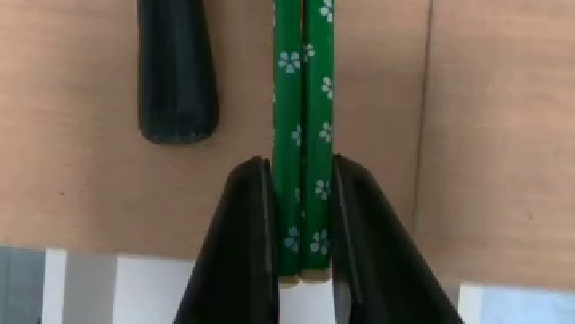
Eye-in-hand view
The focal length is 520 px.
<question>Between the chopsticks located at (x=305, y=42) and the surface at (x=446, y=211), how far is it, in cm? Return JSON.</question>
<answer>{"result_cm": 6.8}</answer>
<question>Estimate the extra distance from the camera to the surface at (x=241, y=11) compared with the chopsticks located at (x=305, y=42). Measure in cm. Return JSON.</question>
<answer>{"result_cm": 2.5}</answer>
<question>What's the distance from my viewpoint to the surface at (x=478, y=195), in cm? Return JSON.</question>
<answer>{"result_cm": 16.2}</answer>
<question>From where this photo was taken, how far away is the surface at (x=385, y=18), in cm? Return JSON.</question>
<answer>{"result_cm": 16.6}</answer>
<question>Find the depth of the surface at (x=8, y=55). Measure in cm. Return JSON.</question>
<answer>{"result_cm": 15.9}</answer>
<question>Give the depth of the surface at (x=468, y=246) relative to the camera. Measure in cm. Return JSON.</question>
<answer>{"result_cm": 16.1}</answer>
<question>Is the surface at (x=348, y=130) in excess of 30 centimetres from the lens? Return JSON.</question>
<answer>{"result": false}</answer>
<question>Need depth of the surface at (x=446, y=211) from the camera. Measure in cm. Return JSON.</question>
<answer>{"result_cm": 16.1}</answer>
